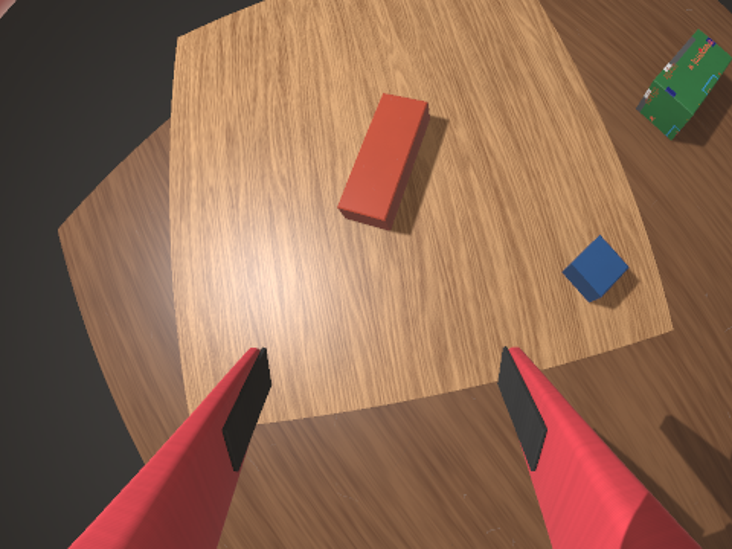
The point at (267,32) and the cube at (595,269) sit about 17in from each other.
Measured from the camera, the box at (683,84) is 11in away.
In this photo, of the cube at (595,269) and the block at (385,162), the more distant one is the block.
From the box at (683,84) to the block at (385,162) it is 11in.
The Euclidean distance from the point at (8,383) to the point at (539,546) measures 89in.
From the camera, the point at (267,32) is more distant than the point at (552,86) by 3in.
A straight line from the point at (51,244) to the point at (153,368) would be 68in long.
